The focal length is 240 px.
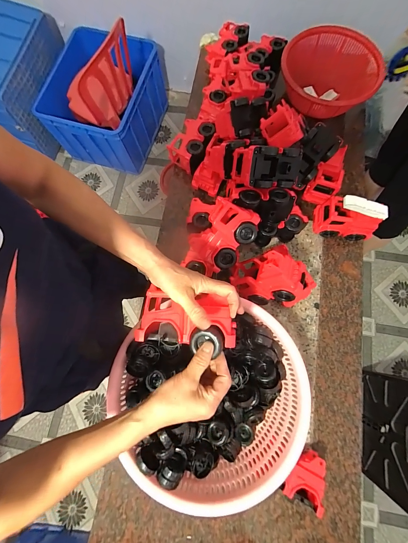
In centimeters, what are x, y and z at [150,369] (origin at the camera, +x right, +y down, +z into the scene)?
(-10.8, 19.9, 48.7)

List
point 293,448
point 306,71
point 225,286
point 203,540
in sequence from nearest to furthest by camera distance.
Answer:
point 225,286 → point 293,448 → point 203,540 → point 306,71

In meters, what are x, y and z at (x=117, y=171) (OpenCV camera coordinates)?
(-0.526, -0.608, 1.470)

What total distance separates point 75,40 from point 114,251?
1.545 m

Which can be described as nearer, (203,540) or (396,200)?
(203,540)

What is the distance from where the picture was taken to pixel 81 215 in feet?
1.094

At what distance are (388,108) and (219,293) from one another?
1350 millimetres

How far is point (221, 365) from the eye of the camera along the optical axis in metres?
0.337

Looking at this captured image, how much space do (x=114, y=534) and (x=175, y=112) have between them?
6.256 feet

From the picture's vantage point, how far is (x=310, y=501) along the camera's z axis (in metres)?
0.492

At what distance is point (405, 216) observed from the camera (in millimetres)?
897

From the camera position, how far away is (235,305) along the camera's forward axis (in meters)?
0.358

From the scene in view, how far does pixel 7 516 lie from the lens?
0.257 m

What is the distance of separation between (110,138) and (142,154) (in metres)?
0.246

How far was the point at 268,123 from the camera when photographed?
0.572m

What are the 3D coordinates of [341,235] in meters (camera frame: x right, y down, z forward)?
(0.390, -0.103, 0.685)

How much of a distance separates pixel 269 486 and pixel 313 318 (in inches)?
14.73

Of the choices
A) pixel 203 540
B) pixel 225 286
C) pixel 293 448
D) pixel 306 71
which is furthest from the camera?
pixel 306 71

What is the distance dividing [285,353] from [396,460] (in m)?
0.840

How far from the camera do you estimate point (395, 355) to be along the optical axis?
1214mm

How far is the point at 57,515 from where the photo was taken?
3.410 ft

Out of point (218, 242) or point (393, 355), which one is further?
point (393, 355)

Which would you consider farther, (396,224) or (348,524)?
(396,224)
